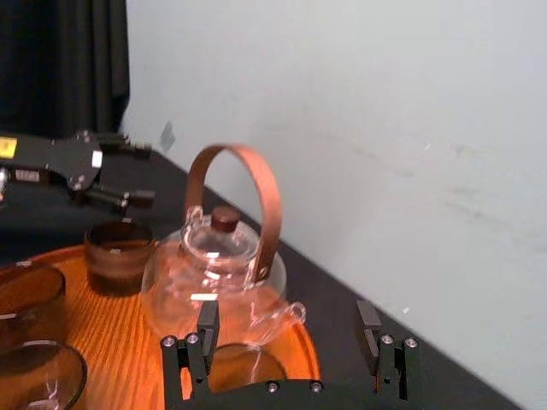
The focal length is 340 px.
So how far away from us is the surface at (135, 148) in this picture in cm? about 38.3 cm
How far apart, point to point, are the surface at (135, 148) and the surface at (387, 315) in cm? about 36.8 cm
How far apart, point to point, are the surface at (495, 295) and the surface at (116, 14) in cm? about 100.8 cm
